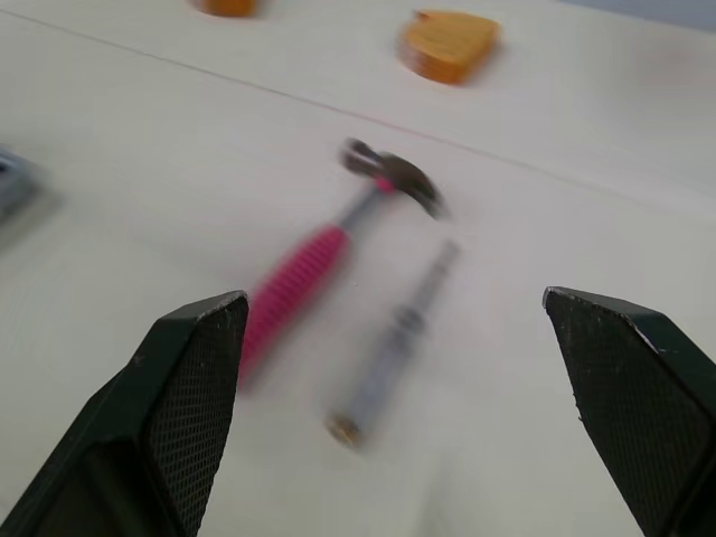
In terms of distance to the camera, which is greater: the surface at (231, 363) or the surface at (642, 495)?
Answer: My answer is the surface at (231, 363).
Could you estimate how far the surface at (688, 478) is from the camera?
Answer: The depth is 0.060 m.
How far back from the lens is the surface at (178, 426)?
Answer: Looks like 0.064 m.
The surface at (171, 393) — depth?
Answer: The depth is 0.062 m.
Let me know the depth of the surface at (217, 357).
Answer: Roughly 0.081 m from the viewpoint.
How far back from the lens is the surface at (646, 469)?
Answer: Somewhere near 0.068 m.
